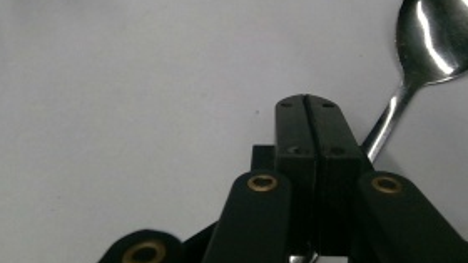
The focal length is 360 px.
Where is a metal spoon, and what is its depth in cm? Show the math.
Pixel: (463, 2)
Edge pixels: (400, 16), (459, 75)
Span in the image = sqrt((459 - 400)^2 + (75 - 16)^2) = 83 px
Physical span ≈ 2.8 cm
Depth = focal length * physical span / span in the image = 360 * 2.8 / 83 = 12.1 cm
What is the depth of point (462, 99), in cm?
12.1
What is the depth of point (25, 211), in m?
0.130
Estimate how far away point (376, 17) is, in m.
0.140
